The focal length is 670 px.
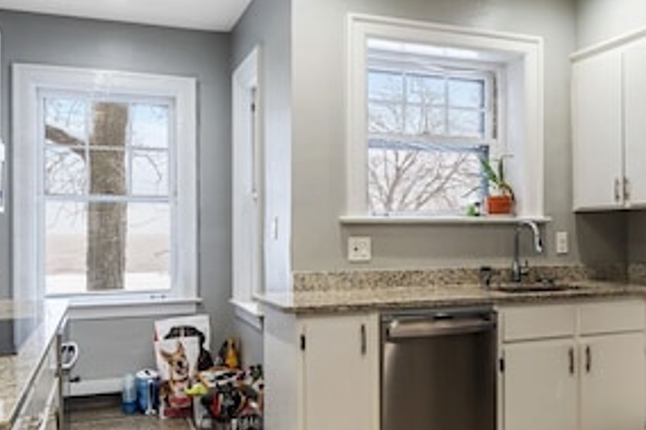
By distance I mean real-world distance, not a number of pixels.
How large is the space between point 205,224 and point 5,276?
4.43 ft

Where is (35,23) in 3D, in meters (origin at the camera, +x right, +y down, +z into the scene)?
(-1.92, -1.28, 4.83)

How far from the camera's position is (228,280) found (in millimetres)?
5094

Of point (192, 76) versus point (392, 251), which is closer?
point (392, 251)

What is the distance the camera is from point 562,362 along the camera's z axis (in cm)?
331

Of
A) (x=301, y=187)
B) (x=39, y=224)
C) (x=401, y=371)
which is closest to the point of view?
(x=401, y=371)

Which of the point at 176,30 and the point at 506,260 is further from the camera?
the point at 176,30

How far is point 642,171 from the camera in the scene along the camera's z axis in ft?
11.6

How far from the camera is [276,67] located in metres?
3.91

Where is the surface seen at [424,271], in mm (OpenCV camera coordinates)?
(587, 327, 3758)

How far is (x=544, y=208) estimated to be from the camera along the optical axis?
13.0 ft

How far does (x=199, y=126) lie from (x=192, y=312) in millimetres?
1371

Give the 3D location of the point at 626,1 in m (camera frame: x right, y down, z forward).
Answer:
(1.74, -1.21, 3.72)

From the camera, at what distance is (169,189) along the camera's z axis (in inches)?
202

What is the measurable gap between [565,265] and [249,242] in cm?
211

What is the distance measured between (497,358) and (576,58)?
2.02 meters

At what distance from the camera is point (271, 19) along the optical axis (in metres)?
3.99

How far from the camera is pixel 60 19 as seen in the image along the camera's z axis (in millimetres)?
4876

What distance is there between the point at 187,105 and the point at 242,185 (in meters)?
0.73

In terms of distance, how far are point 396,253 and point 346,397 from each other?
101 centimetres

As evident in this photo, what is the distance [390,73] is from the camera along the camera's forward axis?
4.05m

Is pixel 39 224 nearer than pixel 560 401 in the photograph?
No

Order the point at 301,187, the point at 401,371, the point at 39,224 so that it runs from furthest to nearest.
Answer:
the point at 39,224 → the point at 301,187 → the point at 401,371
